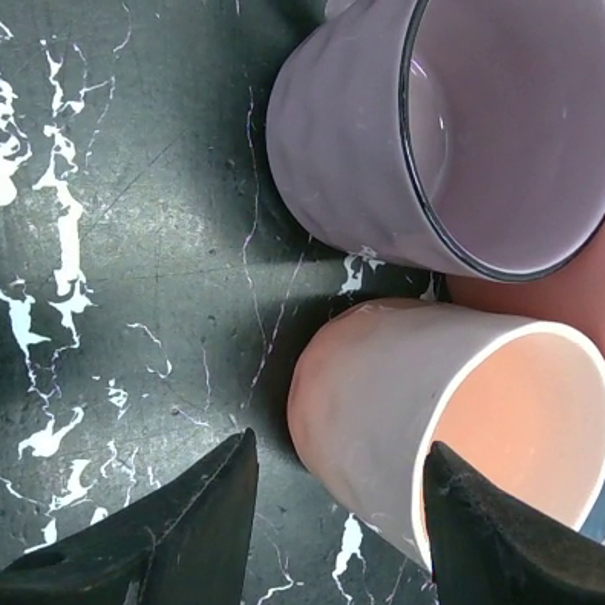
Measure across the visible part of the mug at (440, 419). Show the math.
Actual size: about 11.4 cm
Opposite edges: (303, 354), (596, 494)
Size in pixels = sqrt((596 - 303)^2 + (494 - 354)^2) = 325 px
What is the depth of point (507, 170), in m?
0.214
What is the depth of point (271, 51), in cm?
20.4
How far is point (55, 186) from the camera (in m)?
0.180
